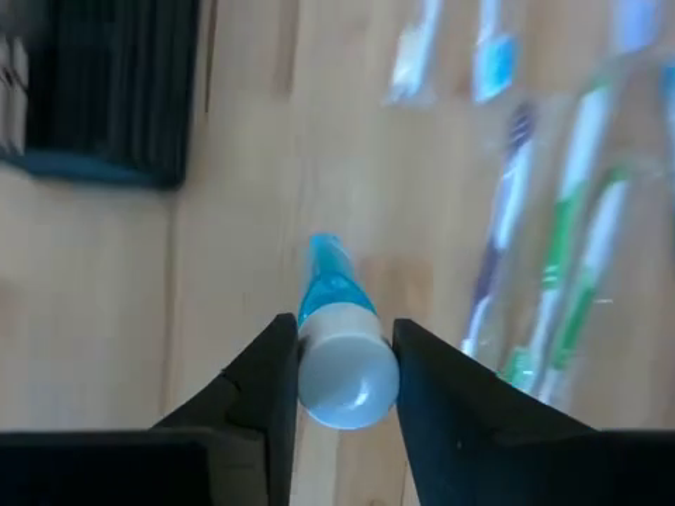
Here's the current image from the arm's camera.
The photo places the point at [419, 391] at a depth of 8.1cm.
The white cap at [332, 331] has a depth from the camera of 9.5cm.
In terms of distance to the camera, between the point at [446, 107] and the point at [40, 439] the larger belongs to the point at [446, 107].
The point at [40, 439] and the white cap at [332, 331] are 6.6cm apart.
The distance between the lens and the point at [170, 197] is 24.3cm.
